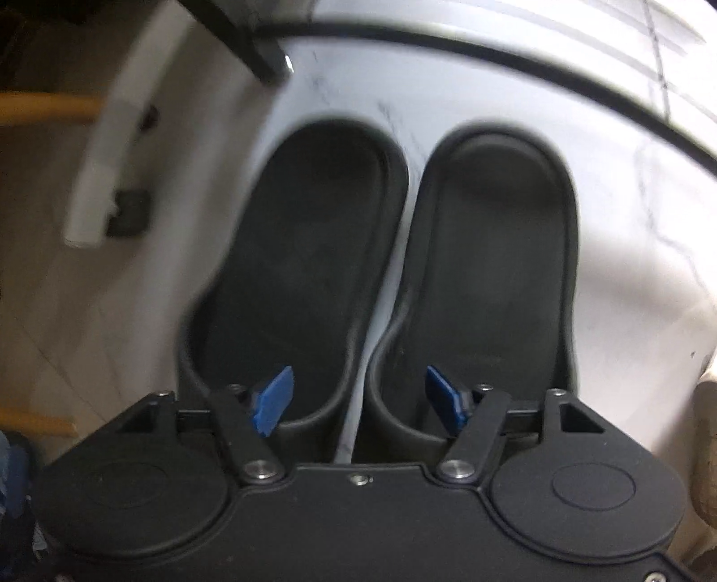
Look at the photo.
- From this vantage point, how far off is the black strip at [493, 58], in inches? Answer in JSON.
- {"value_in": 5.4}
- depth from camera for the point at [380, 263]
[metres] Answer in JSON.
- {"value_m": 0.202}
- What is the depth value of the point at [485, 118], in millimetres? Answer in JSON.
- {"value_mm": 209}
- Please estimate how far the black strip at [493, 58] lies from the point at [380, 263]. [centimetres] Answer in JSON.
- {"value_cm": 14.0}
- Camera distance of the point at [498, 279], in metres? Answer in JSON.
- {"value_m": 0.169}
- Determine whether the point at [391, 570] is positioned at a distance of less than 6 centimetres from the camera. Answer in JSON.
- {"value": true}
